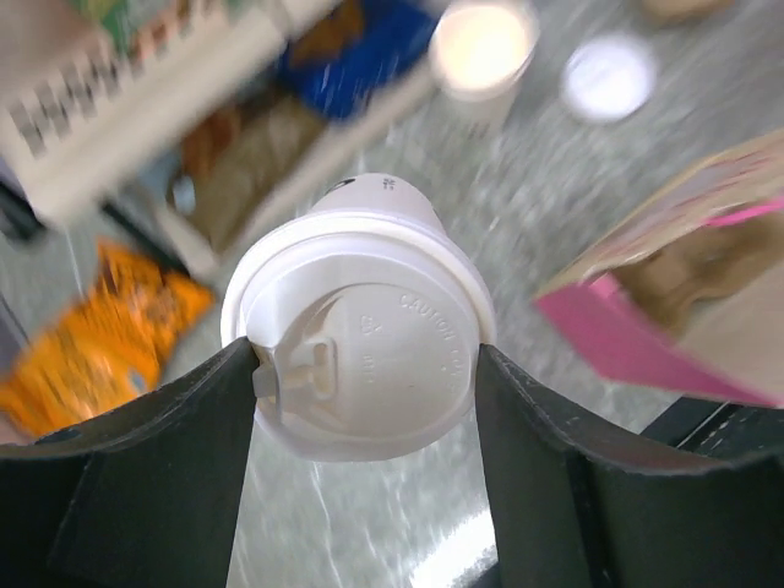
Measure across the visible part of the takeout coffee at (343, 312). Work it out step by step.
Real size ≈ 8.3 cm
Opposite edges: (283, 225), (433, 441)
Size in pixels = √((433 - 283)² + (441 - 225)²) = 263 px
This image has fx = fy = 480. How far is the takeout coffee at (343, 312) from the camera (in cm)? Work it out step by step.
Depth = focal length × real size / size in pixels = 480 × 8.3 / 263 = 15.1 cm
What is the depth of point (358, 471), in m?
0.504
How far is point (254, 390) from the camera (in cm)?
13.3
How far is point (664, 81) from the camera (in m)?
0.525
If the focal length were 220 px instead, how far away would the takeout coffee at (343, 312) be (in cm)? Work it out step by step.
Depth = focal length × real size / size in pixels = 220 × 8.3 / 263 = 6.9 cm
